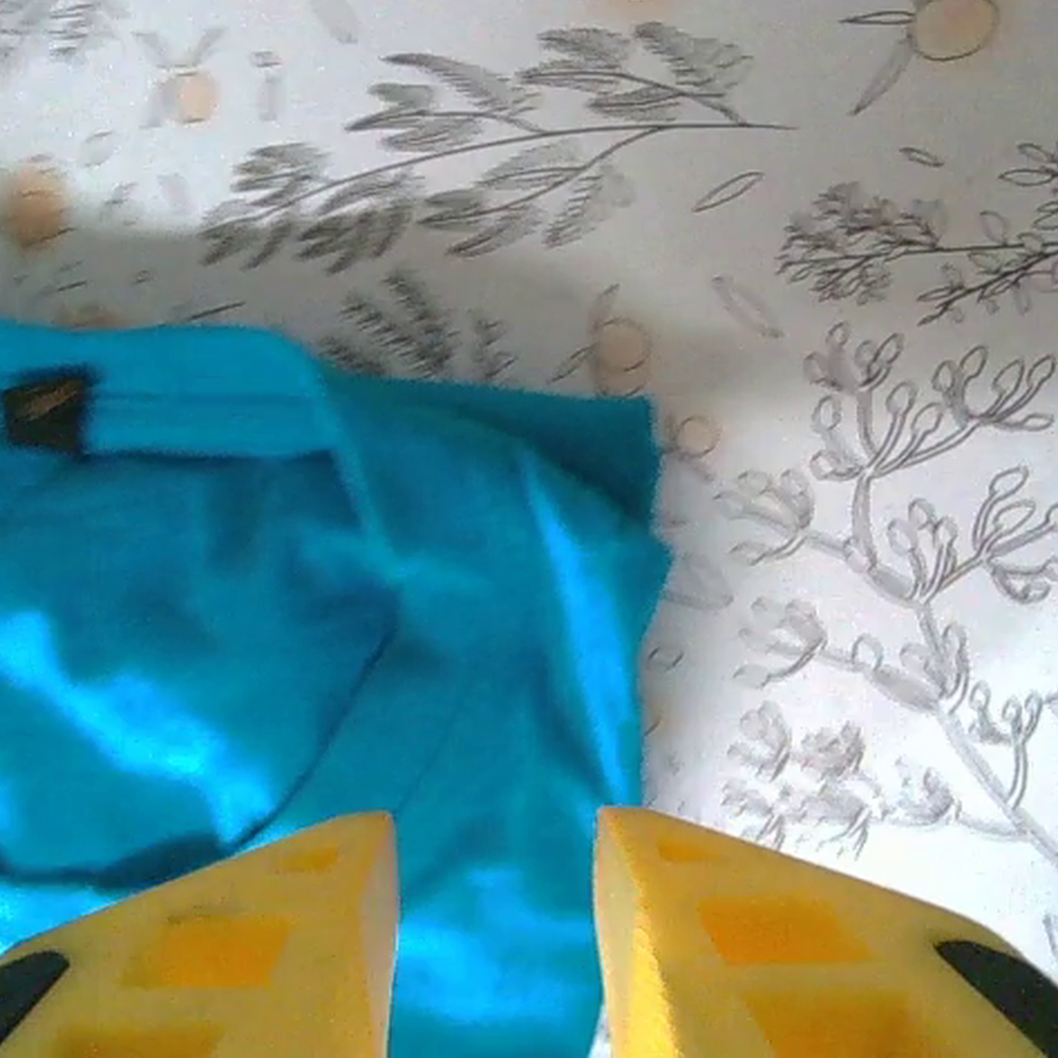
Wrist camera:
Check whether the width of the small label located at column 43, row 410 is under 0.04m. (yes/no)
Yes
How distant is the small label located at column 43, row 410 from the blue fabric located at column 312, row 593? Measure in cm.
6.3cm
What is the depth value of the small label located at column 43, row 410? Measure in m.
0.161m
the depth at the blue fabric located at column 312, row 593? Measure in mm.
148mm
